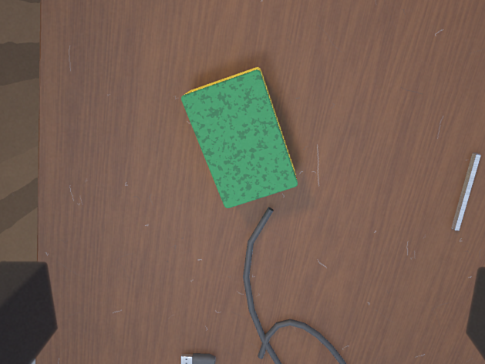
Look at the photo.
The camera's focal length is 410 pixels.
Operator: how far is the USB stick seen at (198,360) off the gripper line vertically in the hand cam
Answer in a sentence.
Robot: In the end effector frame, the vertical misalignment between the approach axis and the USB stick seen at (198,360) is 27.8 cm down.
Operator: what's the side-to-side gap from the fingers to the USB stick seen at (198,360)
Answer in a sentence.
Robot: The left-right offset of the USB stick seen at (198,360) with respect to the end effector is 7.3 cm left.
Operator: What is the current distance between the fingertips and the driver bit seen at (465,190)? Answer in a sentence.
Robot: The driver bit seen at (465,190) is located 35.8 cm from the end effector's fingertips.
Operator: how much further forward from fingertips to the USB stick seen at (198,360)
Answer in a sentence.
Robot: Moving straight along its axis, the tool tip reaches the level of the USB stick seen at (198,360) after 29.2 cm.
